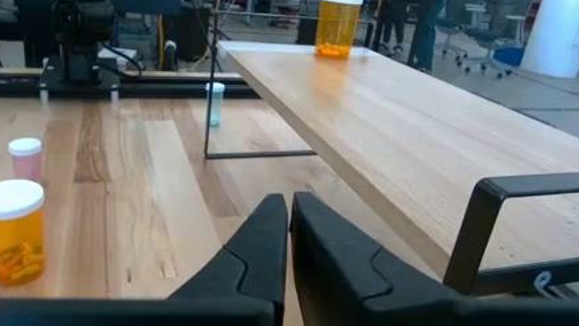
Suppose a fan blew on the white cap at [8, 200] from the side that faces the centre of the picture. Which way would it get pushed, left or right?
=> left
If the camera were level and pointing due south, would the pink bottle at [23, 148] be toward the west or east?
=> east
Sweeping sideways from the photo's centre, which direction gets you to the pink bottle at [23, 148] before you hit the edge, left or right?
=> left
